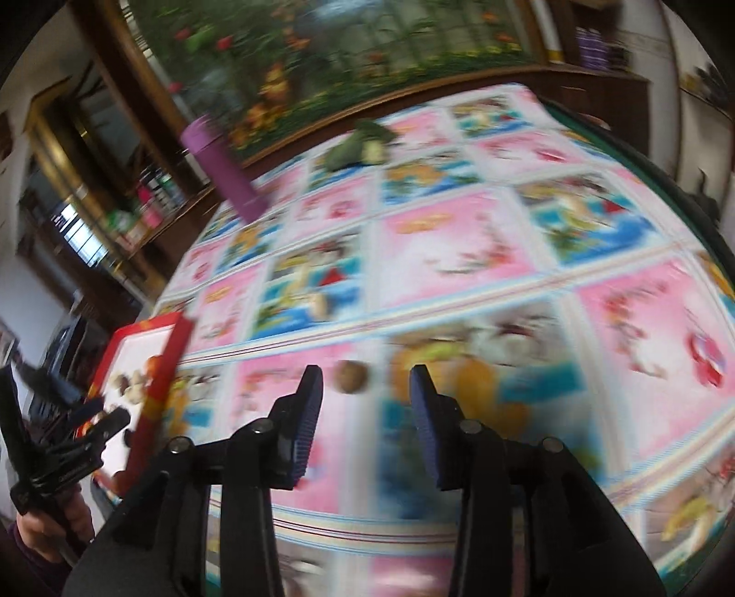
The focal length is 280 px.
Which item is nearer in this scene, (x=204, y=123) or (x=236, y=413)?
(x=236, y=413)

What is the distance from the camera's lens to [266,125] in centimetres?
109.1

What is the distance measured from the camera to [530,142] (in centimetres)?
29.0

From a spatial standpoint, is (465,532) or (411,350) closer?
(465,532)

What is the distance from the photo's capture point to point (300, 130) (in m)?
1.098

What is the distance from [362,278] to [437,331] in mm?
90

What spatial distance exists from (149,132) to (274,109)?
79.3 centimetres

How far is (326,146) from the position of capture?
0.506m

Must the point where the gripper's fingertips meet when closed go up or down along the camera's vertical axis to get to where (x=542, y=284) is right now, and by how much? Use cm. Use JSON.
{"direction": "up", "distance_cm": 4.9}

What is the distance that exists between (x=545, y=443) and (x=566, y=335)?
0.341 ft

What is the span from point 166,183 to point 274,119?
0.848 metres

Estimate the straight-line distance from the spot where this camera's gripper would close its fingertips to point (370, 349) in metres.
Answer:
0.066

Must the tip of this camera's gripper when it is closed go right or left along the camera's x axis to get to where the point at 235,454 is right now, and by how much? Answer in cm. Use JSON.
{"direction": "left", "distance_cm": 3.6}

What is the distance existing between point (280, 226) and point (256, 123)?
3.525 feet

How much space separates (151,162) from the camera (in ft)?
4.223

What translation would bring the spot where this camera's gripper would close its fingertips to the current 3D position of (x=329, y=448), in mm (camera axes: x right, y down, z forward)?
(-22, 53, 28)

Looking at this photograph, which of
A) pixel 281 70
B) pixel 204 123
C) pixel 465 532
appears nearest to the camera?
pixel 465 532

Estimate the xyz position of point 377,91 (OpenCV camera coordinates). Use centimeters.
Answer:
(6.0, -92.1, 97.7)

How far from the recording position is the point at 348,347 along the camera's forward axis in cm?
20.4

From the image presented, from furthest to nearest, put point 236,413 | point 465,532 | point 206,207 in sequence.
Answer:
point 206,207, point 236,413, point 465,532

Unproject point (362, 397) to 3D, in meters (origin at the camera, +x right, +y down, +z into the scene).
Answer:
(-0.001, 0.060, 0.173)

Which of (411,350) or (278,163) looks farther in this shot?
(278,163)

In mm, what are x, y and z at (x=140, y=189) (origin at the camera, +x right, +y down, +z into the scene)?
(-1537, -780, 1369)

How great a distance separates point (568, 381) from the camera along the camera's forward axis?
0.122 meters

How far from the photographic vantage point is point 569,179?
0.712ft

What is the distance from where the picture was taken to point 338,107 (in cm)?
104.5

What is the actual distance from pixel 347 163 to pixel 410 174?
143 mm
